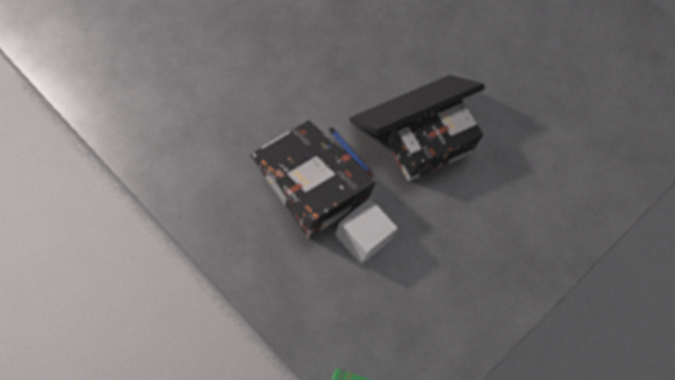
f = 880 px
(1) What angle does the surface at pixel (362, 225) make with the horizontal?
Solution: roughly 0 degrees
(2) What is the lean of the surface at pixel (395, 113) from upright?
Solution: roughly 41 degrees
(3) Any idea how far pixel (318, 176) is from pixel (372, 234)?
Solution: roughly 10.4 centimeters
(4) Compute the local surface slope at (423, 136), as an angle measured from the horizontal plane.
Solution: roughly 0 degrees
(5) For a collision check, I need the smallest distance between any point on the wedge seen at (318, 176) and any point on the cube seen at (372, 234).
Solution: roughly 1.0 centimeters
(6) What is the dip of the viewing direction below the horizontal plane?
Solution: roughly 68 degrees
